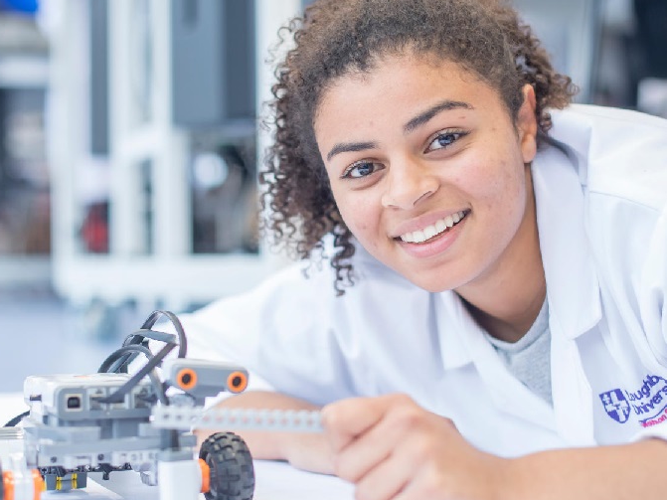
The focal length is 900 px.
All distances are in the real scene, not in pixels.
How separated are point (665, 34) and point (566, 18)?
1.44 metres

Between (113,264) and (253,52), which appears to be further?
(113,264)

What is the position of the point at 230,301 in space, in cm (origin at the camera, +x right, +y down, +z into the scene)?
(-13, 6, 110)

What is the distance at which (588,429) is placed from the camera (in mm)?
788

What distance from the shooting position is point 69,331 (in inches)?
122

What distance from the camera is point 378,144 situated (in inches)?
30.3

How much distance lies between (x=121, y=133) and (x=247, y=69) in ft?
2.62

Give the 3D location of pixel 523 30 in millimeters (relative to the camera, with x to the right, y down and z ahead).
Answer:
(216, -250, 1027)

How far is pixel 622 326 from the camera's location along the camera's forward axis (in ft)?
2.62

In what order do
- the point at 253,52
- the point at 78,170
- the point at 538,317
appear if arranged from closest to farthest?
the point at 538,317, the point at 253,52, the point at 78,170

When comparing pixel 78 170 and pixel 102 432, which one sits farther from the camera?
pixel 78 170

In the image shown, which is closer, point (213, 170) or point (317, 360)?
point (317, 360)

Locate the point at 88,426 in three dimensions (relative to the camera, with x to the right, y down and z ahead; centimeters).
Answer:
(-17, 12, 61)

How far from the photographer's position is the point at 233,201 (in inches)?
112

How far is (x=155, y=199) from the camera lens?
2.44m

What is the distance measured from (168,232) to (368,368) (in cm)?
140

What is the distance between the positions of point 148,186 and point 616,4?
2.43 m

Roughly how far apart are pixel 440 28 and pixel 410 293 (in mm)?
306

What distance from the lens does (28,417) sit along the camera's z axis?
71 cm

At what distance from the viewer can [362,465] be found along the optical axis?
1.64 feet

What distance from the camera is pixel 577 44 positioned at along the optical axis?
3.87m

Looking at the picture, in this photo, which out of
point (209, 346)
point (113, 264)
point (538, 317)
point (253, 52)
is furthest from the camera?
point (113, 264)

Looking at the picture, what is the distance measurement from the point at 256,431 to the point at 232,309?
166 mm
